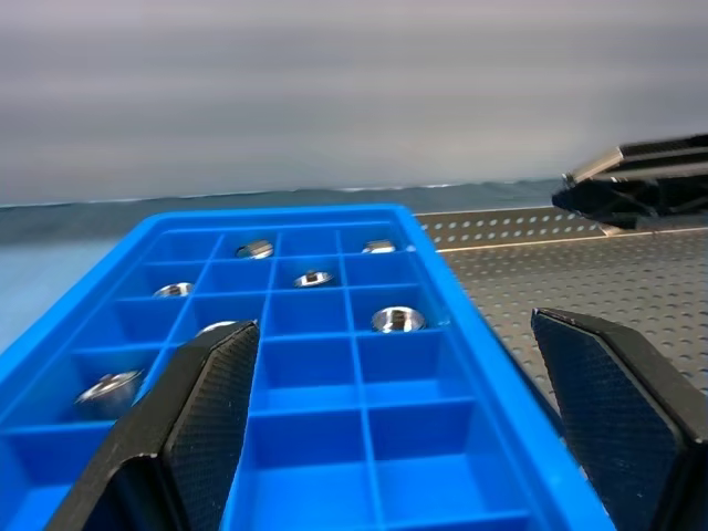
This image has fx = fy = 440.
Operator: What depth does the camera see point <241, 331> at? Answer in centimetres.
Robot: 9.5 cm.
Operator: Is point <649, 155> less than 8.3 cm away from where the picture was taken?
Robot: No.
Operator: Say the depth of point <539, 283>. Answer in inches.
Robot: 15.4 in.
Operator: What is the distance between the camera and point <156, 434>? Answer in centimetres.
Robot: 6.1 cm.
